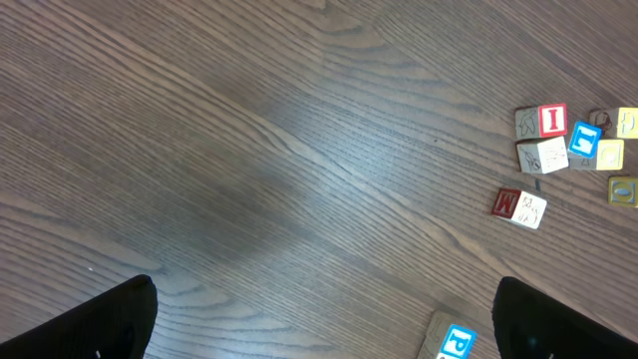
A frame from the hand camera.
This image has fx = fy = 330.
fingertip-to-blue block @ (585, 136) lateral offset: 258mm right
TCP to the blue block @ (585, 136) along tool axis: 228mm
